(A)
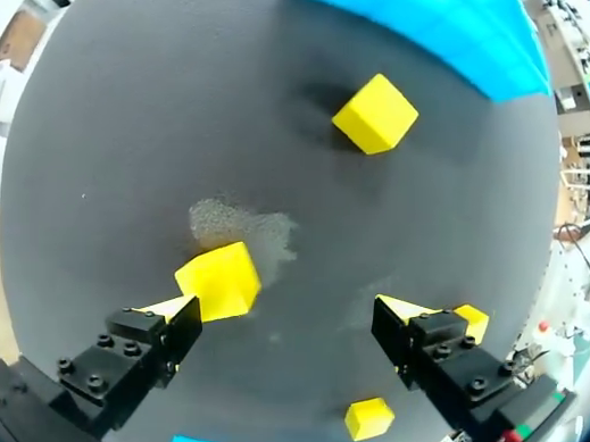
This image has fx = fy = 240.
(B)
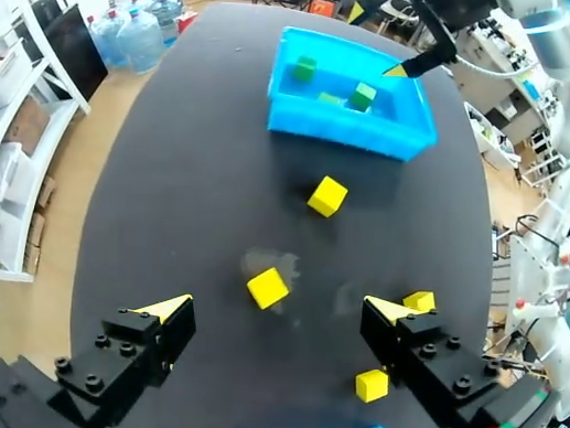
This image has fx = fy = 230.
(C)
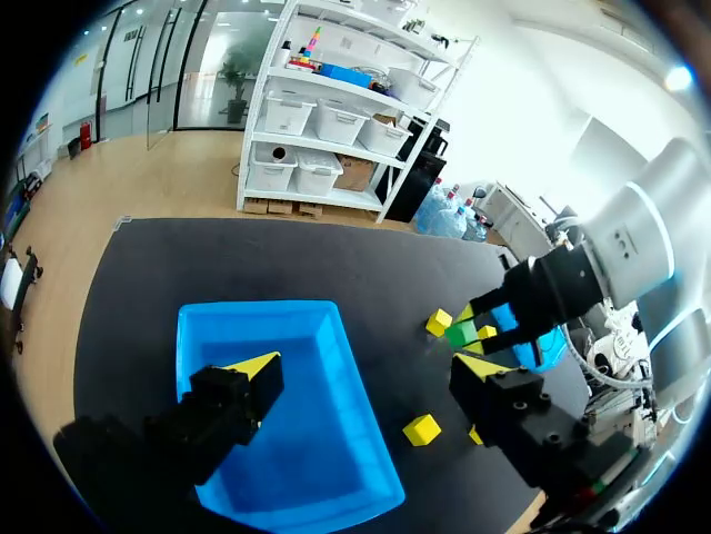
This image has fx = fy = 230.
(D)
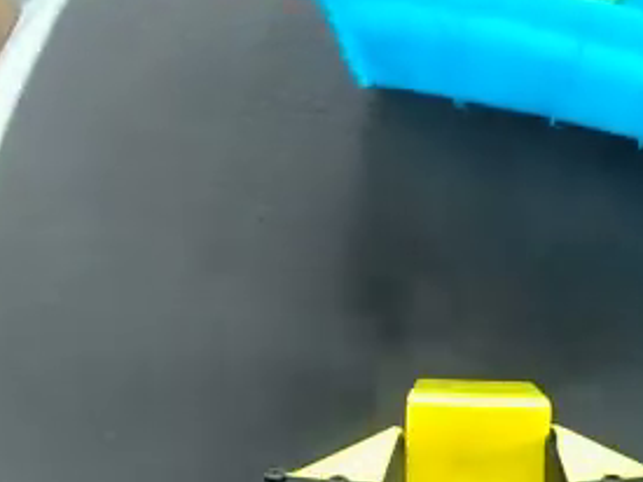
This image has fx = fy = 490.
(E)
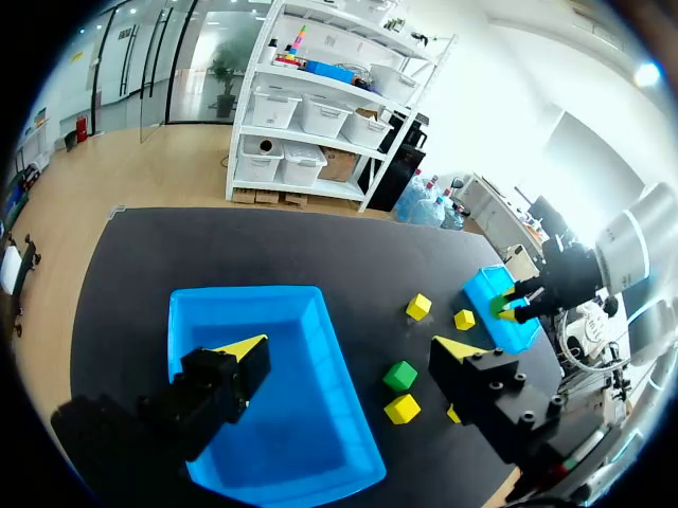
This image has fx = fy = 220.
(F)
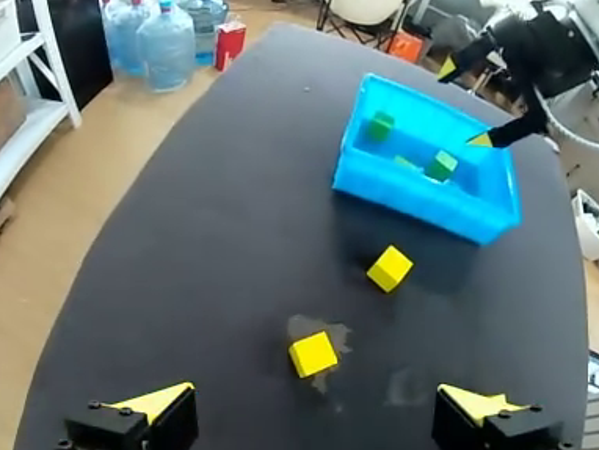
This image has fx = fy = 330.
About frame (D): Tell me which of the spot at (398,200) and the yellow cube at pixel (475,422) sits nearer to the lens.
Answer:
yellow cube at pixel (475,422)
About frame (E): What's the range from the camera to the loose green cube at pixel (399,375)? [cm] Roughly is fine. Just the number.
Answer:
26
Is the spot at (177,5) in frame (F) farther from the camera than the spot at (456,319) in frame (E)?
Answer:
Yes
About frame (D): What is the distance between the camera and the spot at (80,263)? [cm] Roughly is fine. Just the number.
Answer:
21
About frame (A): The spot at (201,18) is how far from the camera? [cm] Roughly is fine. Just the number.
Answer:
11
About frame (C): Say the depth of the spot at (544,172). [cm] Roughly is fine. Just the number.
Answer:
264
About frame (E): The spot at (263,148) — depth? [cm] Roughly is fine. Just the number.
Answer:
126
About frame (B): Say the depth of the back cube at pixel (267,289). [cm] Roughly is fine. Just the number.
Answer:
22
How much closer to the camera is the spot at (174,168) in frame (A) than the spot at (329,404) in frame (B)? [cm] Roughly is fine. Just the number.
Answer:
9
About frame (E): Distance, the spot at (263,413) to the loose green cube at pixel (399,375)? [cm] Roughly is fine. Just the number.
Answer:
18
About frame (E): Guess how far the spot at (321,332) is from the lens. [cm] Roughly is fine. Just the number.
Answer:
24
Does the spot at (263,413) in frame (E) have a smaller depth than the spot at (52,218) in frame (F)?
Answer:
Yes
